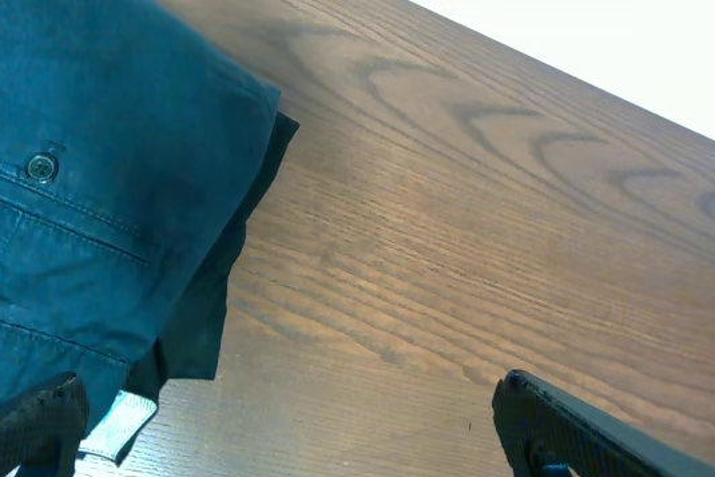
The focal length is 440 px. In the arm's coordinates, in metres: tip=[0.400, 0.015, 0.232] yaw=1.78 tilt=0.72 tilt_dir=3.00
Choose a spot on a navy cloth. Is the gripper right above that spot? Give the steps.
Navy cloth: pixel (68, 127)
Where the gripper would land: (198, 352)
Gap right in the image ≈ -0.078 m
Gap up in the image ≈ 0.113 m
Image right, in the arm's axes = (cos(yaw), sin(yaw)) = (cos(1.78), sin(1.78)) = (-0.208, 0.978)
Image up, in the arm's axes = (-sin(yaw), cos(yaw)) = (-0.978, -0.208)
Move = gap right × image right + gap up × image up = -0.078 × (-0.208, 0.978) + 0.113 × (-0.978, -0.208) = (-0.094, -0.100) m
New position = tip + move = (0.400, 0.015) + (-0.094, -0.100) = (0.306, -0.085) m
Length of the move = √((-0.094)² + (-0.100)²) = 0.137 m
Lined up (within 0.02 m)? 0.137 ≥ 0.02, so no
